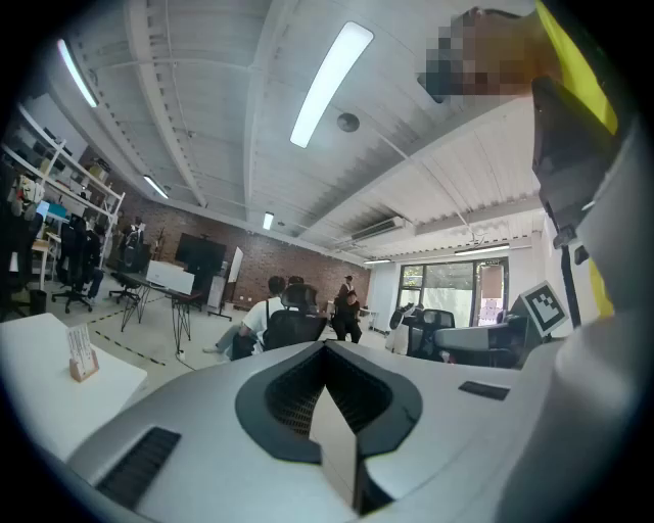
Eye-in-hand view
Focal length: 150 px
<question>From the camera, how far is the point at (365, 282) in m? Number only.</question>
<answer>5.68</answer>
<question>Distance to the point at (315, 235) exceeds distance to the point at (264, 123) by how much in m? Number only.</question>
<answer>3.36</answer>
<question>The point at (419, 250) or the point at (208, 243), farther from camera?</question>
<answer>point at (419, 250)</answer>
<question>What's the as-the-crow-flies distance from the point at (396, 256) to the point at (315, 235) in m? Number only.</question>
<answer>2.74</answer>
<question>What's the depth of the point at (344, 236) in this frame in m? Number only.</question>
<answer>4.46</answer>
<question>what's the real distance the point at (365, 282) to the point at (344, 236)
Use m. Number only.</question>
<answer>2.15</answer>
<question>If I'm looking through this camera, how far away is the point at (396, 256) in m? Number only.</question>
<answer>4.83</answer>
